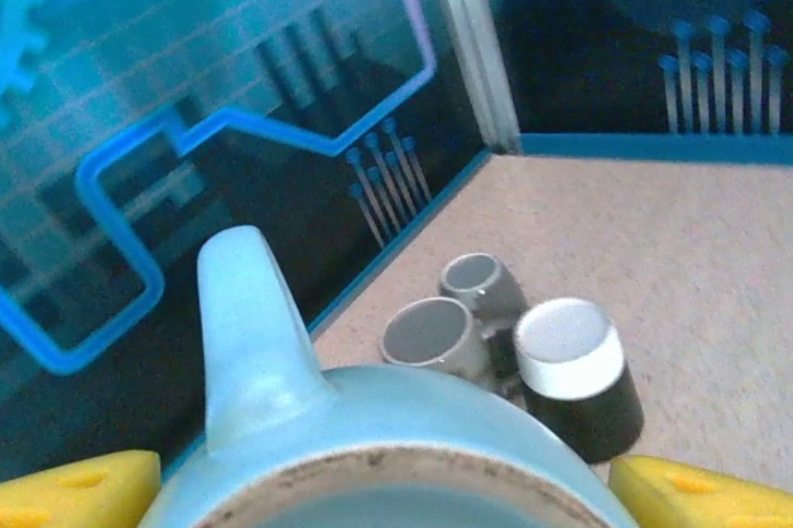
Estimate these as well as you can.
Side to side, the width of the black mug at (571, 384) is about 7.3 cm.
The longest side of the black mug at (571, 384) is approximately 12.6 cm.
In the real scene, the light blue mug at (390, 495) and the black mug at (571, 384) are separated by 37.2 cm, point to point.
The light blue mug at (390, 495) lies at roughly 5.0 cm from the camera.
